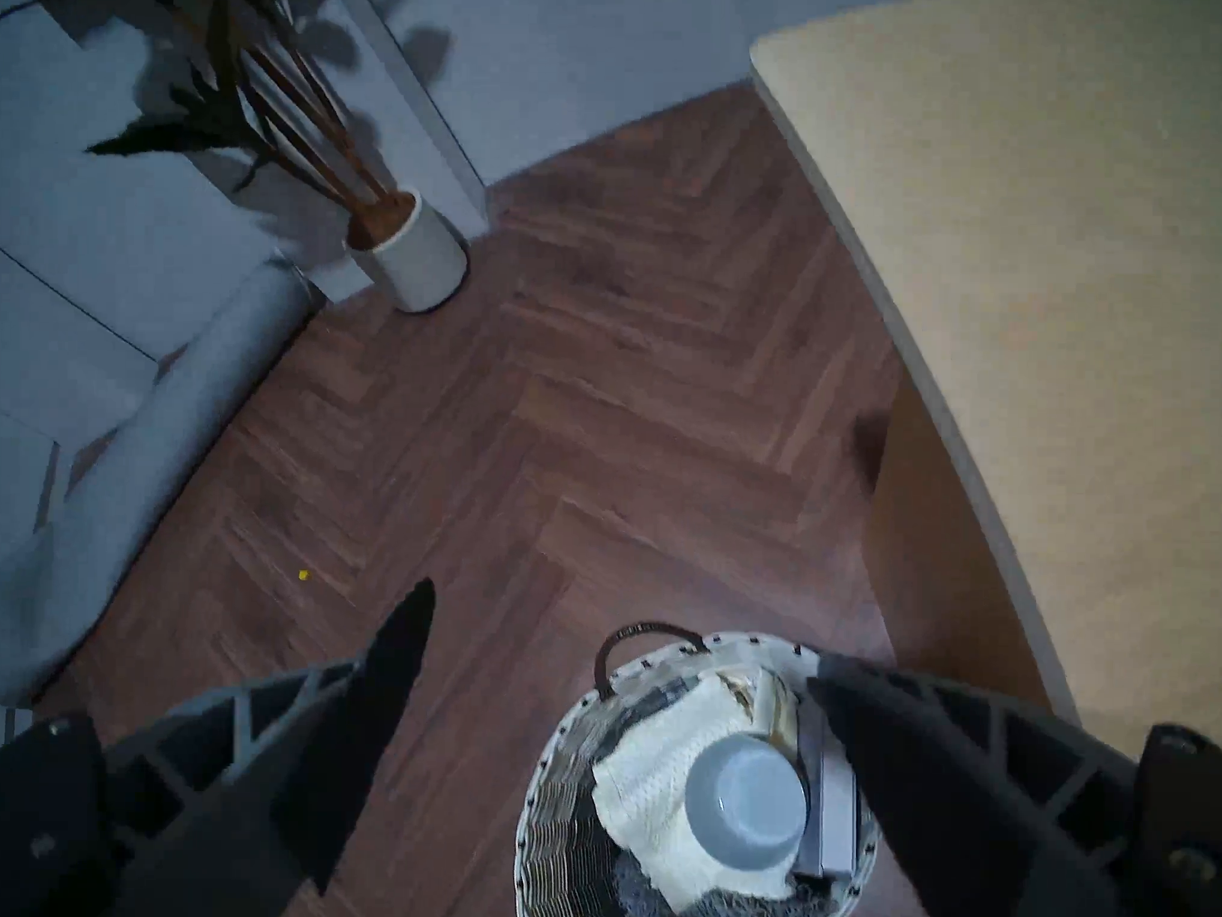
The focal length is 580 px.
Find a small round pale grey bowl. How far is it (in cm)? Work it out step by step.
Location: (744, 794)
Edge pixels: (705, 749), (786, 858)
Size in the image = sqrt((786 - 705)**2 + (858 - 749)**2) = 136 px
Real size ~ 12.1 cm
Distance = focal length * real size / size in the image = 580 * 12.1 / 136 = 51.6 cm
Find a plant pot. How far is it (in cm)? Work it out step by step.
Location: (419, 264)
Edge pixels: (374, 283), (449, 229)
Size in the image = sqrt((449 - 374)**2 + (283 - 229)**2) = 92 px
Real size ~ 21.8 cm
Distance = focal length * real size / size in the image = 580 * 21.8 / 92 = 137.4 cm
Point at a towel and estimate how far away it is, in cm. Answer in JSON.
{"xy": [637, 794], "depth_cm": 55.9}
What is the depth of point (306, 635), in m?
1.155
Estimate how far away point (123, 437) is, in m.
1.404
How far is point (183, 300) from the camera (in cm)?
164.0
